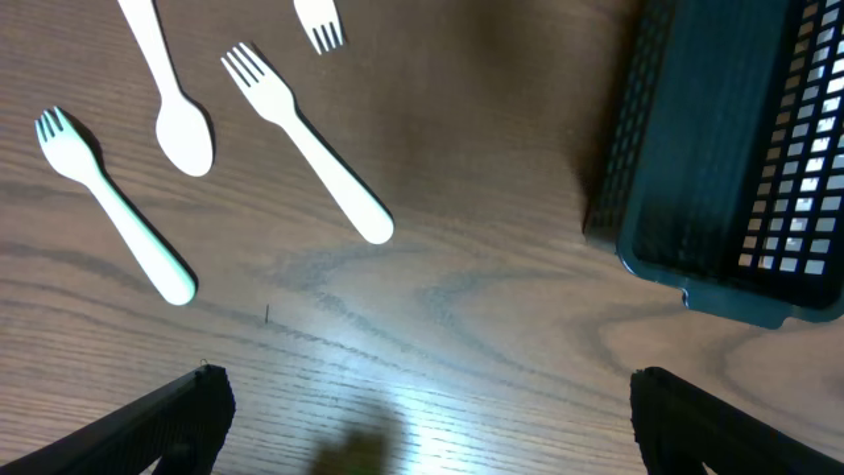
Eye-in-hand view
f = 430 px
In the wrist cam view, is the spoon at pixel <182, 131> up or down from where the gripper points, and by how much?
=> 0.010m up
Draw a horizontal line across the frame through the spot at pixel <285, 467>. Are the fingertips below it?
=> no
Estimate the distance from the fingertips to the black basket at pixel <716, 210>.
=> about 0.295m
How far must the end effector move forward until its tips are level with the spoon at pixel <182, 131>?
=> about 0.219m
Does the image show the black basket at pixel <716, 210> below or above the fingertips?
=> above
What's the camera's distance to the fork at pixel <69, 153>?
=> about 0.282m
